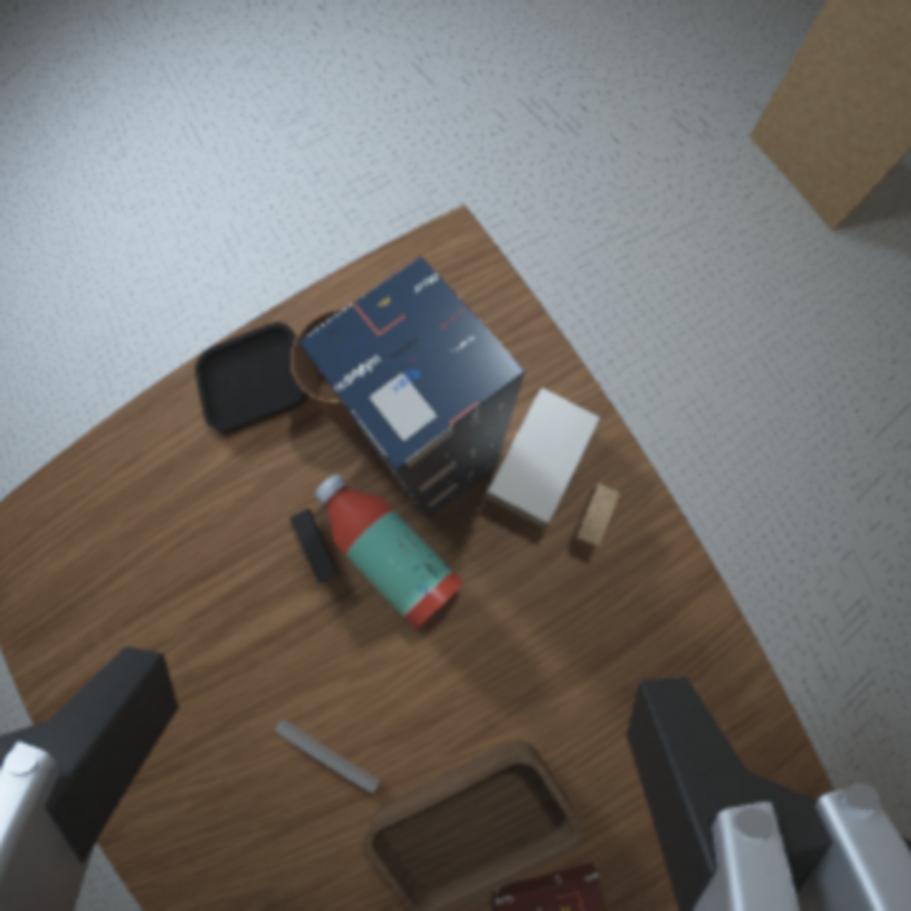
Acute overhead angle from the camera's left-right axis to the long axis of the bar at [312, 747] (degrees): 31 degrees
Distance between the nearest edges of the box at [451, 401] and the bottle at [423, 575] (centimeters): 1.7 cm
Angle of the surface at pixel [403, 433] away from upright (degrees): 90 degrees
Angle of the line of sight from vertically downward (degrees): 12 degrees
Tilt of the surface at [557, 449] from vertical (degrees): 90 degrees
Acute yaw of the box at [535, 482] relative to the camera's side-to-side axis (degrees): 62 degrees
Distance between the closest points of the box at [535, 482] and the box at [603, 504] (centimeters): 2.6 cm
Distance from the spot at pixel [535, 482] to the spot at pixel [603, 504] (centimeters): 6.7 cm
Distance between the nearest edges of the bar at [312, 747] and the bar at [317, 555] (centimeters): 14.3 cm
